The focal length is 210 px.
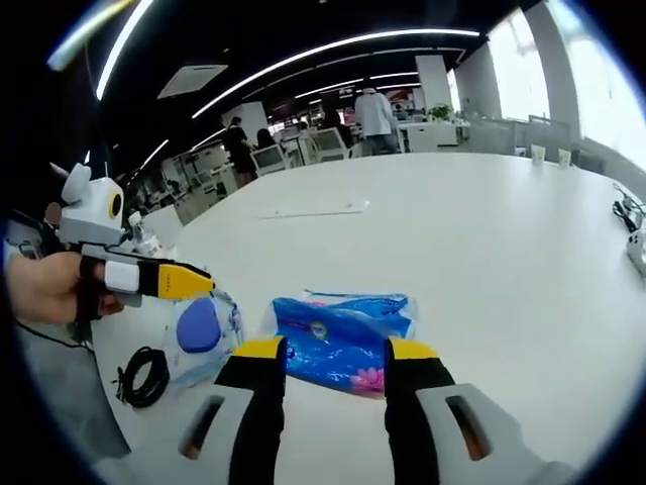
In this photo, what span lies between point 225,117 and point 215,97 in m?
1.071

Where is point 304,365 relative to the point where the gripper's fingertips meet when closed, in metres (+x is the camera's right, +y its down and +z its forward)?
(-0.038, 0.056, 0.046)

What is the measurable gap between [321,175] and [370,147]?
7.149ft

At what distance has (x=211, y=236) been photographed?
0.533 m

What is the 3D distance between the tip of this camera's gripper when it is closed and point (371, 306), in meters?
0.088

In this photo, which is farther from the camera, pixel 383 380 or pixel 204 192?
pixel 204 192

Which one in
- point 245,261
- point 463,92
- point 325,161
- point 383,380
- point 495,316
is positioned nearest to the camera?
point 383,380

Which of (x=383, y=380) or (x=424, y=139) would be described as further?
(x=424, y=139)

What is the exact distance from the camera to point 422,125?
2.413 metres

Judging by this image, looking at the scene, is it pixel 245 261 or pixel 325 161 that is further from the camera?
pixel 325 161

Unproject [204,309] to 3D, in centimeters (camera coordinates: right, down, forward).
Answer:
(-18.8, 9.4, 26.0)

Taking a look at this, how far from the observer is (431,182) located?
0.503 metres

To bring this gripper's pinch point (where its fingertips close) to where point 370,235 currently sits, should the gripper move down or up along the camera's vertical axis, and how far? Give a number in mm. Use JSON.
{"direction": "up", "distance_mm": 71}

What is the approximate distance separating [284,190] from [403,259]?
1.870ft

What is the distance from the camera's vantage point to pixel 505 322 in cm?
15.3

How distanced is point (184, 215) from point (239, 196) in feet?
14.153

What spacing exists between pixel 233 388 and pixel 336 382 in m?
0.128

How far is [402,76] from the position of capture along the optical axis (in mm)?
4010

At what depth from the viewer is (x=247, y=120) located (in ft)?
15.162

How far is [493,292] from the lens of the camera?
0.189 metres

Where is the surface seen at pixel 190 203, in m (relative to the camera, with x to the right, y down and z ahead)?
(-3.504, -1.029, 4.307)

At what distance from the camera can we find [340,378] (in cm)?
15.5

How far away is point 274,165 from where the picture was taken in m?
2.756

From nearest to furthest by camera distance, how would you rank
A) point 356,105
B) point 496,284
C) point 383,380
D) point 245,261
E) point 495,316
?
point 383,380 < point 495,316 < point 496,284 < point 245,261 < point 356,105

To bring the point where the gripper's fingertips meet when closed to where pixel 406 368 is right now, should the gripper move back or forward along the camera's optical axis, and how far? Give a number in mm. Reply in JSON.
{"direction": "back", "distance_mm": 56}

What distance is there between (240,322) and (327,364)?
0.132m

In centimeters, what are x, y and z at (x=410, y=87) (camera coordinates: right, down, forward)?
(202.7, -412.7, 414.2)
